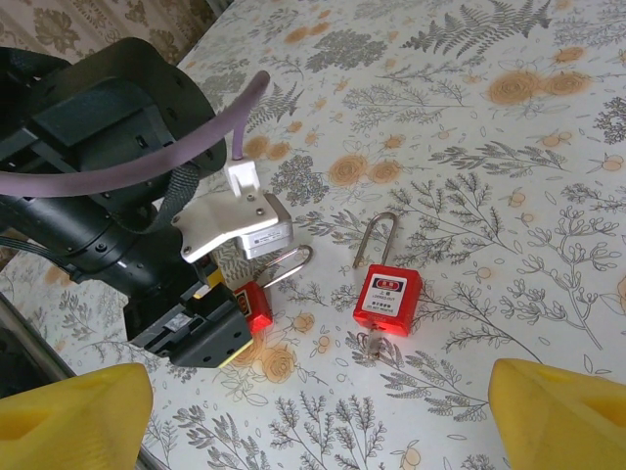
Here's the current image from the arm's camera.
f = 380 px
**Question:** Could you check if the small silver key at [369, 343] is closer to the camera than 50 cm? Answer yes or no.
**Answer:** yes

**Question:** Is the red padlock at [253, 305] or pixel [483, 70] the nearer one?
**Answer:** red padlock at [253, 305]

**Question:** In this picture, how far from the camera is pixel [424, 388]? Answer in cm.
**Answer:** 25.2

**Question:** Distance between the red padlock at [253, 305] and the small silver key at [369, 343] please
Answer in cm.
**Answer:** 10.8

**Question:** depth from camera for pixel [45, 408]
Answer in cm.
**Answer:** 7.0

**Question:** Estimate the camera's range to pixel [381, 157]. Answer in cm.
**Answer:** 38.0

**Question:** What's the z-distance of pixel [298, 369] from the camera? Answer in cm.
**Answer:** 29.6

